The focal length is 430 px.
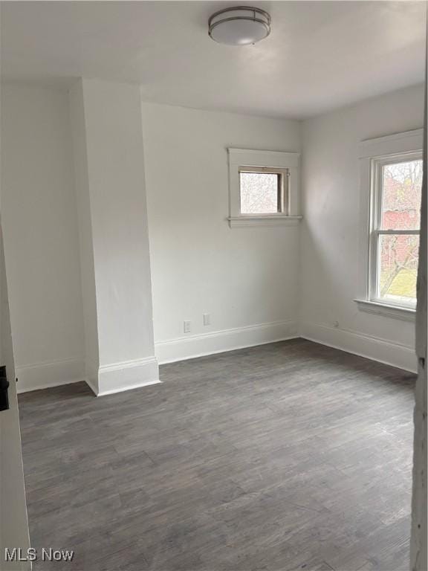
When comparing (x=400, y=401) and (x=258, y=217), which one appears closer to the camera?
(x=400, y=401)

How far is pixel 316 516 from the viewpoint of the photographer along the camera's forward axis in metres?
2.10

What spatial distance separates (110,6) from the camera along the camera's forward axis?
219cm

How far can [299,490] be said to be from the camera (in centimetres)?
231

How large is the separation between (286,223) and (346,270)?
0.93 meters

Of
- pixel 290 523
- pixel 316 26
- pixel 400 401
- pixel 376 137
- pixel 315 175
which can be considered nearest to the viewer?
pixel 290 523

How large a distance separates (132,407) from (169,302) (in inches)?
52.4

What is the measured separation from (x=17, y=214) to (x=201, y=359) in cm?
227

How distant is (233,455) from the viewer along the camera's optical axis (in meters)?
2.66

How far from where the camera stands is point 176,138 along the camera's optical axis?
4.27 metres

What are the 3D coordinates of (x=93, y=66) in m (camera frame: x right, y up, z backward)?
(-0.87, 1.57, -3.08)

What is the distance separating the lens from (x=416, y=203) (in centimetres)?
390

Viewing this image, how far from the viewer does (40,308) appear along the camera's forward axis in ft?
12.4

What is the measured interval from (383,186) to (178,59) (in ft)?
7.72

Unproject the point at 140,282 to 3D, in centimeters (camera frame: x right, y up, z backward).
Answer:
(-64, 2, -376)

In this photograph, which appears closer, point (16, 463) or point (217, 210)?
point (16, 463)

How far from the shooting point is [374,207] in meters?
4.28

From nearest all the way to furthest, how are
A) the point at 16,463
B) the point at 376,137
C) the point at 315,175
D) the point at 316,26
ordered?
the point at 16,463
the point at 316,26
the point at 376,137
the point at 315,175

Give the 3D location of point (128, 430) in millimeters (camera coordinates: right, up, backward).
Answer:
(-606, -1020, -3023)

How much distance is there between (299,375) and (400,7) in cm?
291

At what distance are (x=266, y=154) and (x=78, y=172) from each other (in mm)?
2134

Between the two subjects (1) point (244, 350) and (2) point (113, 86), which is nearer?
(2) point (113, 86)

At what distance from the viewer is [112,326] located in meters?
3.67
